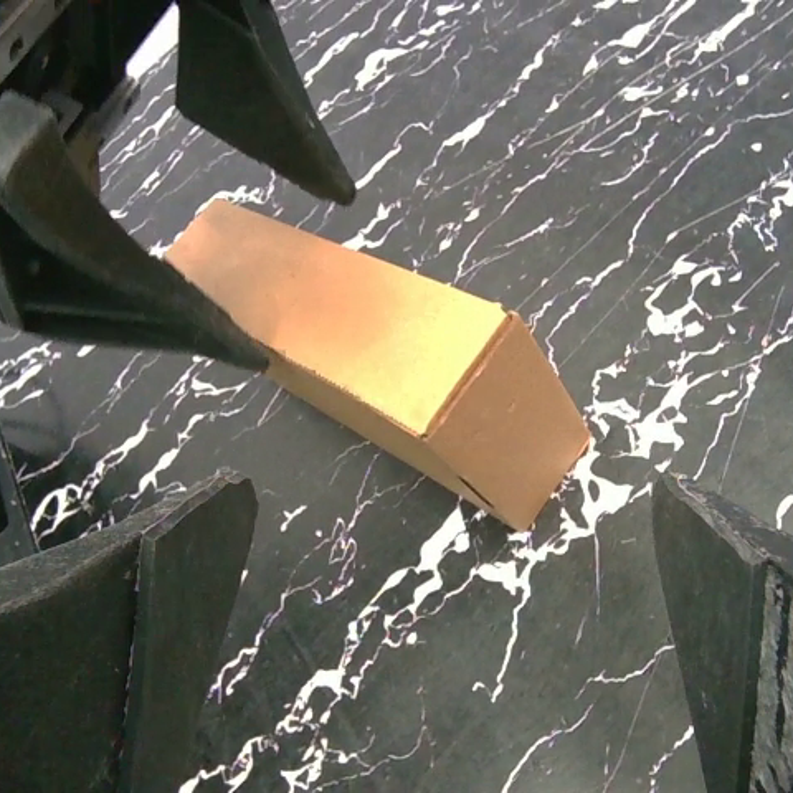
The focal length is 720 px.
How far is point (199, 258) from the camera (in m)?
0.307
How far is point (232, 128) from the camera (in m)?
0.274
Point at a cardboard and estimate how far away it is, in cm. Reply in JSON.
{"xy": [408, 356], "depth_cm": 23.5}
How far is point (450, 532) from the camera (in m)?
0.305
